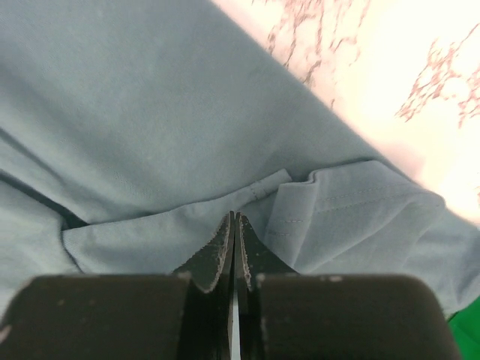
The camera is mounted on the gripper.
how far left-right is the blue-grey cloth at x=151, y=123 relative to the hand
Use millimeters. 42 millimetres to the left
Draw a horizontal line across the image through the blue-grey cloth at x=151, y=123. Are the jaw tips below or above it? below
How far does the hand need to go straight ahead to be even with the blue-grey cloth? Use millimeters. approximately 37 millimetres
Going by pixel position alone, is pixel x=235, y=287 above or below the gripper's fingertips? below
